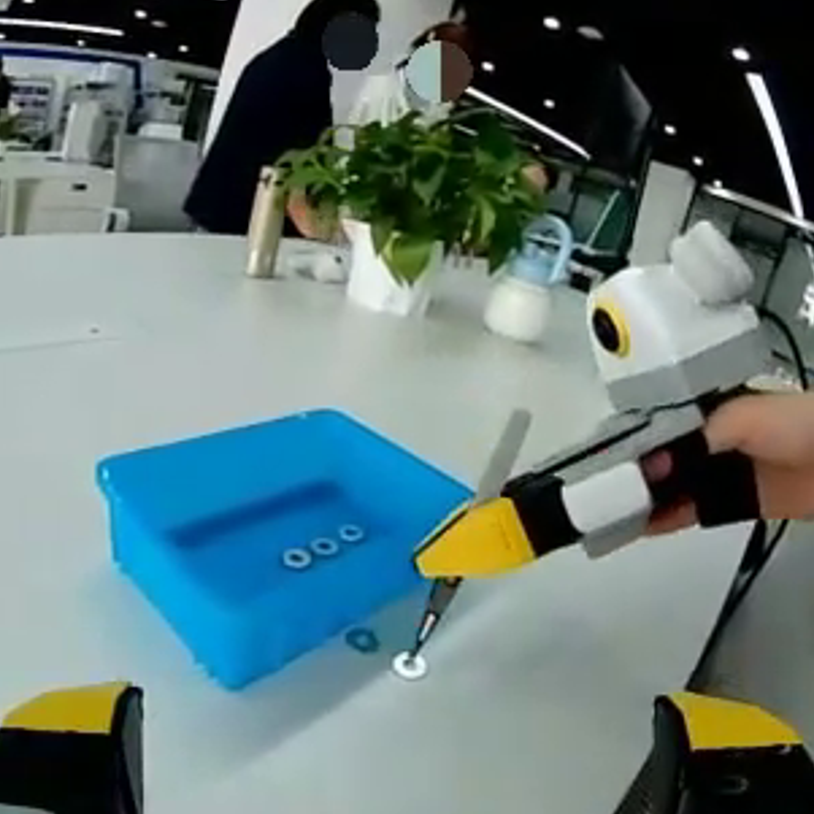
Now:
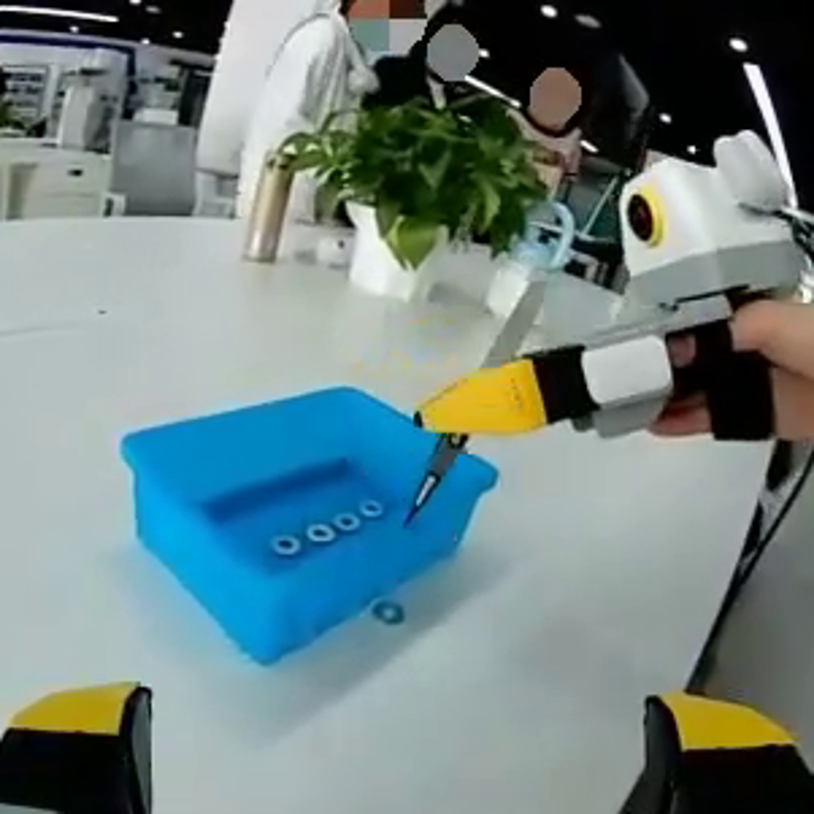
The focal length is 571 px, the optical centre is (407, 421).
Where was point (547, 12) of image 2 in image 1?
[550, 24]
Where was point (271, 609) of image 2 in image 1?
[241, 636]
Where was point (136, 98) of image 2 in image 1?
[142, 112]
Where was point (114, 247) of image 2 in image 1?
[113, 264]
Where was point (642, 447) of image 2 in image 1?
hidden
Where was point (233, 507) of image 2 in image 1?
[207, 533]
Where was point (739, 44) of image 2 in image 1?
[742, 54]
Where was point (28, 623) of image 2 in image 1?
[6, 643]
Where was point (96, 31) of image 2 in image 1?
[102, 44]
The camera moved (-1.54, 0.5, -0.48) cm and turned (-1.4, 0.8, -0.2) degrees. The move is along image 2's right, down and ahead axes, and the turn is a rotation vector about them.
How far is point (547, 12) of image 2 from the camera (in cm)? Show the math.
Match in image 1: (550, 24)
Lens distortion: too large to triangulate
Depth by eye ≈ 328.4 cm
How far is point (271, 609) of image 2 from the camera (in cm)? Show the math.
Match in image 1: (241, 636)
Lens distortion: too large to triangulate
Depth by eye ≈ 20.5 cm
